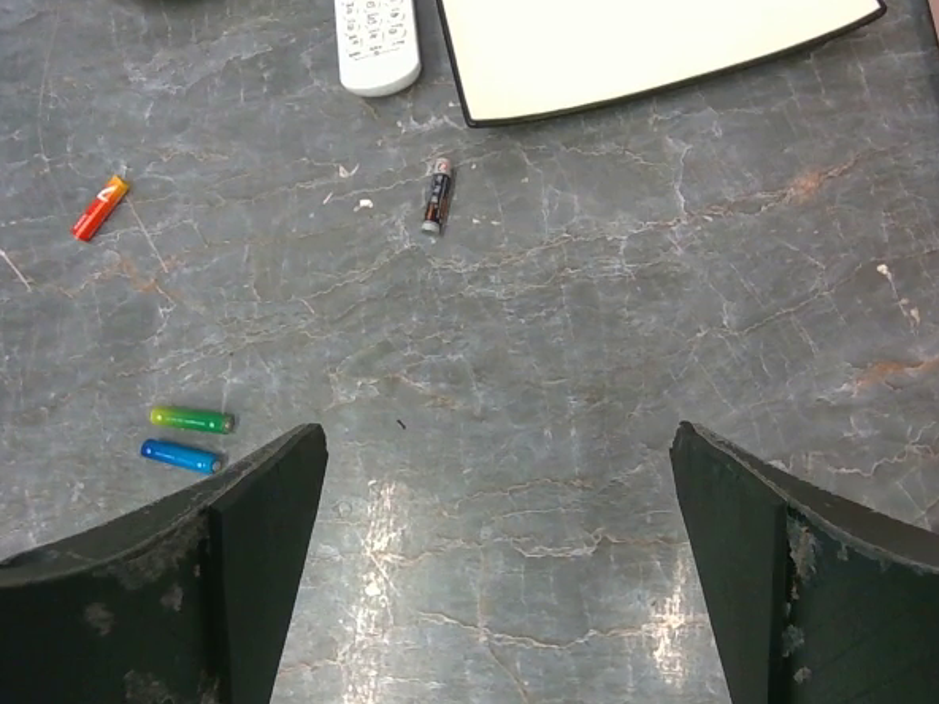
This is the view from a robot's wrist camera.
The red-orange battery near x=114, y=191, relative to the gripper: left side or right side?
The red-orange battery near x=114, y=191? left.

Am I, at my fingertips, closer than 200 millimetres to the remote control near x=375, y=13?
no

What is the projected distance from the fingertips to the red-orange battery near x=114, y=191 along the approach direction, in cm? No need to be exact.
The red-orange battery near x=114, y=191: 23 centimetres.

